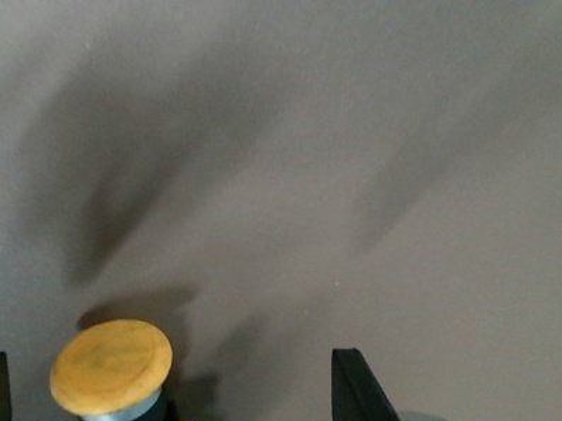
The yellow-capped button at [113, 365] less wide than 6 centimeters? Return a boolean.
True
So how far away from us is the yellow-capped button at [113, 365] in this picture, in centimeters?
17.2 centimeters.
